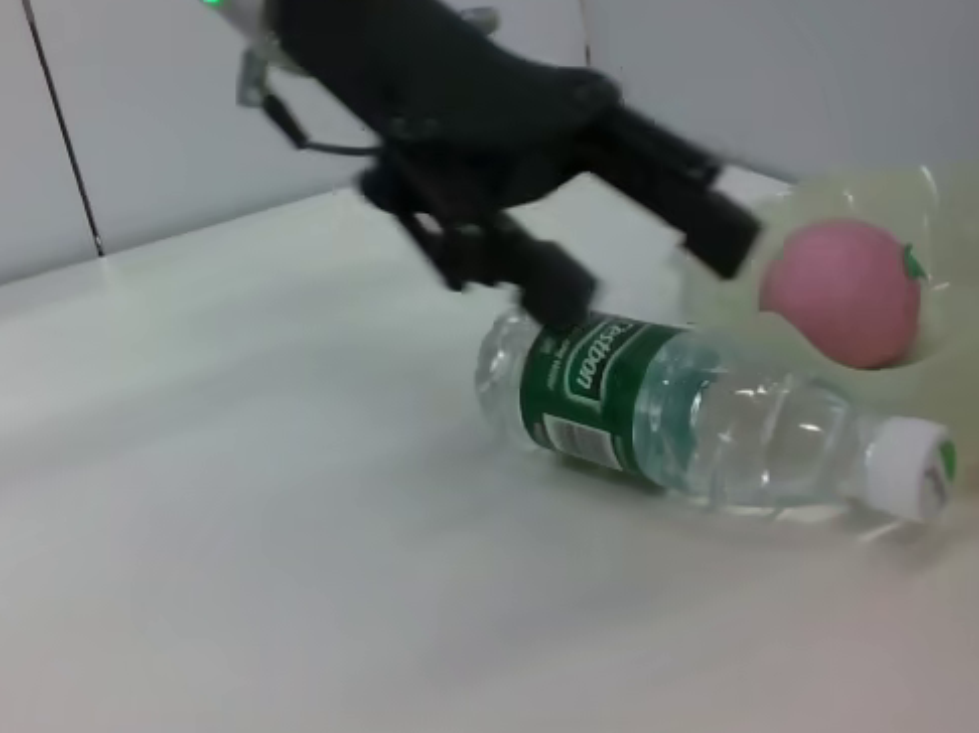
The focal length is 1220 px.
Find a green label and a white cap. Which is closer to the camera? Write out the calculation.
Green label: pixel (581, 381), depth ≈ 46.0 cm
White cap: pixel (913, 452), depth ≈ 39.1 cm
Depths: 39.1 < 46.0
Closer to the camera: white cap
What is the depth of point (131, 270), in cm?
83.9
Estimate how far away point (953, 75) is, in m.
0.61
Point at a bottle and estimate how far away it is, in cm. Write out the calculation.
Pixel: (671, 407)
Opposite edges: (481, 349), (947, 492)
Apparent span = √((947 - 481)² + (492 - 349)²) = 487 px
Actual span ≈ 18.3 cm
Depth = focal length × actual span / apparent span = 1220 × 18.3 / 487 = 45.8 cm
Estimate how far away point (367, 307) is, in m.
0.70
